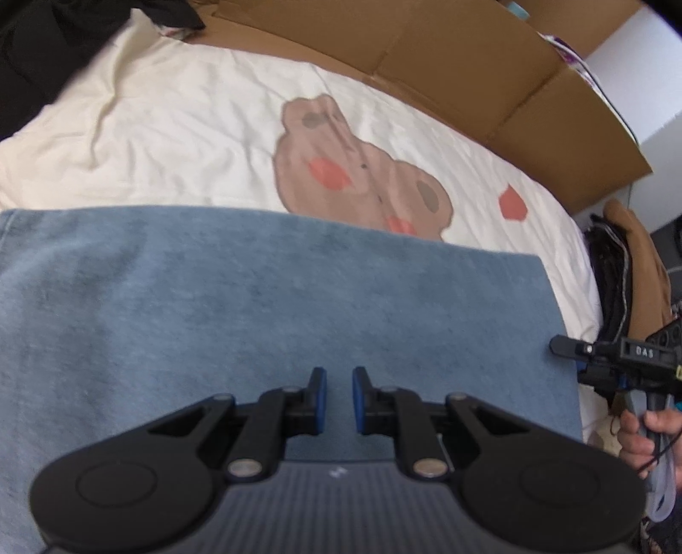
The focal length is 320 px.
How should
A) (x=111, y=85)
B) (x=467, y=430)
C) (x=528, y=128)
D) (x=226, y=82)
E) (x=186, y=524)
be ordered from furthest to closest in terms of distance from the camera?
(x=528, y=128) > (x=226, y=82) > (x=111, y=85) > (x=467, y=430) > (x=186, y=524)

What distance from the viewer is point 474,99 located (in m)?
0.349

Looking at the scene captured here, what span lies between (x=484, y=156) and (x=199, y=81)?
1.241 ft

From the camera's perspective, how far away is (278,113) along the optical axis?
261 mm

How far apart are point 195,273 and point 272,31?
448 mm

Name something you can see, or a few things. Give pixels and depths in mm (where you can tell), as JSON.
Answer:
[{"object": "cream bed sheet", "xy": [171, 128], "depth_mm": 210}, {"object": "blue garment", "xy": [277, 307]}]

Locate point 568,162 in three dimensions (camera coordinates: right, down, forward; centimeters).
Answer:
(34.5, -19.9, 34.4)

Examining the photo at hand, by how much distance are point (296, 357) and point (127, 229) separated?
11.9cm

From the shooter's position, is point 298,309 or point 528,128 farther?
point 528,128

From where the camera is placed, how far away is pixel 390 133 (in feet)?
1.036

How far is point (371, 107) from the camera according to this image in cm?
32.1

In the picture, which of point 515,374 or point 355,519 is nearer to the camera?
point 355,519

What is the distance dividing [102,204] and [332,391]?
0.656 ft

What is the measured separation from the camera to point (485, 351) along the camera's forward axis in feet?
0.694

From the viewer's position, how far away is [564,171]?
1.181ft

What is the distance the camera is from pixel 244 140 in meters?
0.233

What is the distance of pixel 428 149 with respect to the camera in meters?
0.333

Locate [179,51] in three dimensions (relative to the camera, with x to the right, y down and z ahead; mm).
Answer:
(-189, -286, 247)
